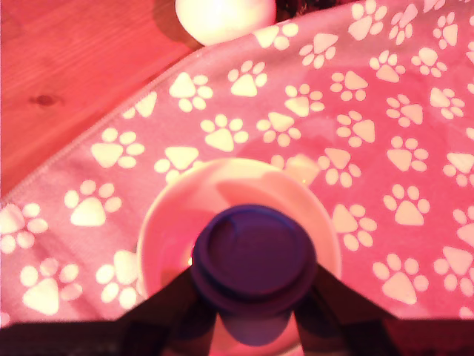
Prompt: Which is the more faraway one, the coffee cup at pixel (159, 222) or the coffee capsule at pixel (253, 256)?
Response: the coffee cup

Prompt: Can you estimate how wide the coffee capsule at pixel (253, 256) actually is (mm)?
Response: approx. 30 millimetres

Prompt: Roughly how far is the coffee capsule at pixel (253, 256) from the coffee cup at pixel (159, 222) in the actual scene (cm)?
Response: approx. 7 centimetres

